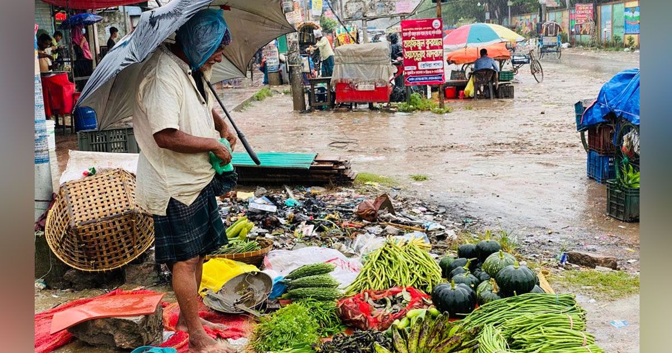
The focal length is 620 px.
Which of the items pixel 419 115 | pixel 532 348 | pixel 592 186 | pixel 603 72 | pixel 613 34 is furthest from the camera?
pixel 613 34

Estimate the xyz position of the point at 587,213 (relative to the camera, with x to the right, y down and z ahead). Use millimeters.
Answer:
(3009, 445, 7414)

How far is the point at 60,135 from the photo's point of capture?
1262 cm

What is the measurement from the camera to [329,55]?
20828 millimetres

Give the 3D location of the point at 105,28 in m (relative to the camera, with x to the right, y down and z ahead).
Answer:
(-6.94, -4.43, 18.62)

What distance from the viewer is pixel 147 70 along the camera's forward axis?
3.76m

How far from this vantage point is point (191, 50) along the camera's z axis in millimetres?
3770

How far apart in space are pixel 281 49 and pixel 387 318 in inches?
1018

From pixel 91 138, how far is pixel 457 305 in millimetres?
4728

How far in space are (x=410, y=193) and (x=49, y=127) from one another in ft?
14.9

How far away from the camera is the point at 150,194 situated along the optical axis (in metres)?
3.72

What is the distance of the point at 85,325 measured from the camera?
4.01 m

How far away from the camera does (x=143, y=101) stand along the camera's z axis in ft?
12.2

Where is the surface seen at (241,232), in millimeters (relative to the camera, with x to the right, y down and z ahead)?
(-888, 530, 5836)

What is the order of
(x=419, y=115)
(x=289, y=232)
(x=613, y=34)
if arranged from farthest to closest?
(x=613, y=34) → (x=419, y=115) → (x=289, y=232)

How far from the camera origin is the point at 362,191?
27.7ft

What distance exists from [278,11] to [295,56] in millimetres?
13556

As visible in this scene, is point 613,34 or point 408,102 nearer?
point 408,102

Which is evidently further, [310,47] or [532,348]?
[310,47]

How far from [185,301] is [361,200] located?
4.29m

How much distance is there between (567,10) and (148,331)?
3914 centimetres

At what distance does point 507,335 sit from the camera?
3.68 meters

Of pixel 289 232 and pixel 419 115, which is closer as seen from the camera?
pixel 289 232
